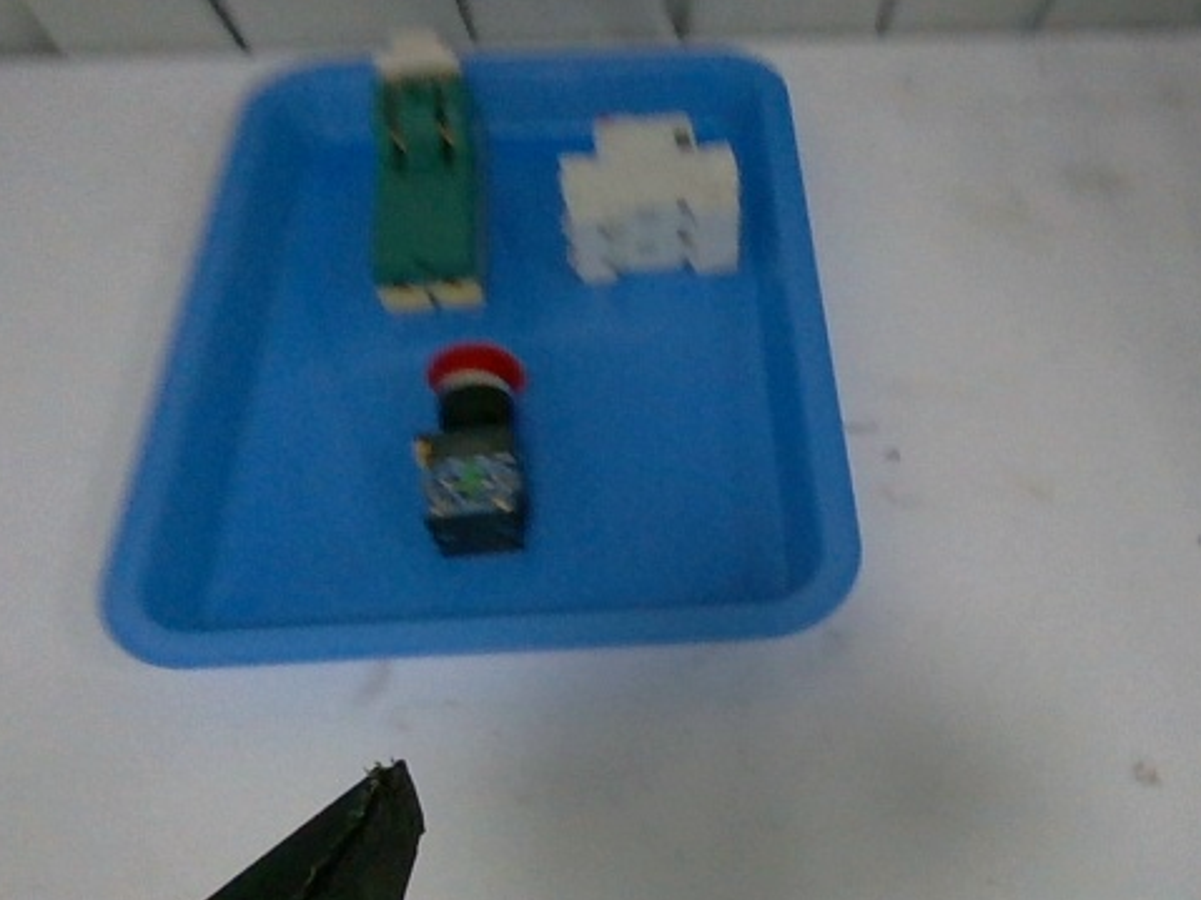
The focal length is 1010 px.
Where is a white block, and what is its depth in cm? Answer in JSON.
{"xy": [650, 199], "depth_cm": 41.2}
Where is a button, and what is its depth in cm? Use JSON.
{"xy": [475, 455], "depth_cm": 34.8}
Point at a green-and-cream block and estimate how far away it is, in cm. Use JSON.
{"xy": [424, 181], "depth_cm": 42.5}
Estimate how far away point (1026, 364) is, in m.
0.421
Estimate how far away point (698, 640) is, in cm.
32.3
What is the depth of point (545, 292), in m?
0.435
